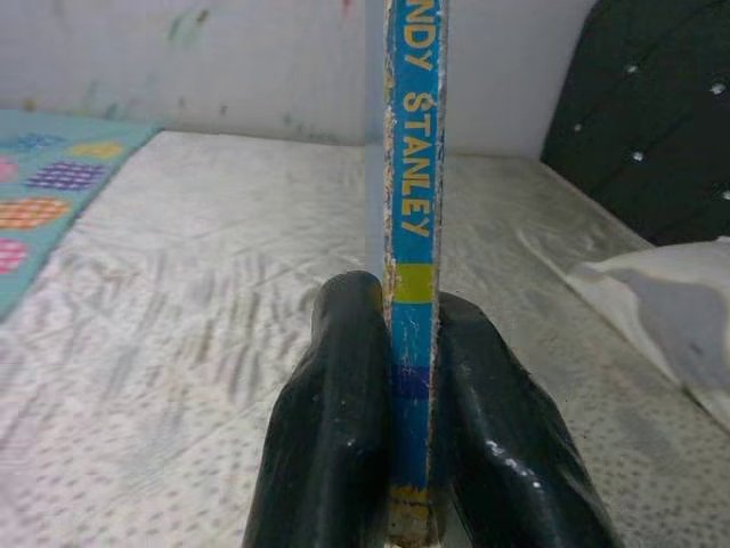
**Question:** From the camera's point of view, is the point at 501,276 or the point at 202,30 farther away? Reply in plain English.
**Answer:** The point at 202,30.

**Question:** From the camera's point of view, is the point at 51,270 or the point at 8,383 farther away? Reply in plain English.
**Answer:** The point at 51,270.

**Question:** From the camera's point of view, is the point at 632,240 or the point at 541,373 farther away? Reply in plain English.
**Answer:** The point at 632,240.

**Question:** Along the viewing direction, how far away is the point at 175,368? Report lengths in cm. No need to be exact. Reply in plain English.
**Answer:** About 57 centimeters from the camera.

